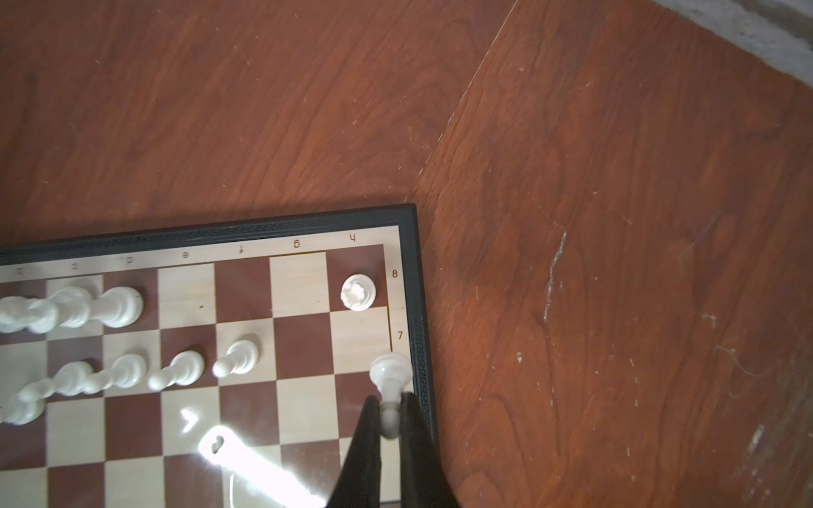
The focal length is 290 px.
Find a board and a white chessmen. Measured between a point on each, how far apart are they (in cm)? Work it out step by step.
Board: pixel (233, 281), depth ≈ 15.9 cm
White chessmen: pixel (360, 286), depth ≈ 15.0 cm
Difference in the image plane ≈ 7.1 cm
Depth difference = 15.9 - 15.0 = 0.9 cm
Total distance = √(difference in the image plane² + depth difference²) = √(7.1² + 0.9²) = 7.2 cm
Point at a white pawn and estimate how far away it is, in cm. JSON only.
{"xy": [182, 373], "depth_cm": 14.6}
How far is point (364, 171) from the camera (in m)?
0.180
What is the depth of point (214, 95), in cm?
18.5
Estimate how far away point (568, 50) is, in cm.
18.7
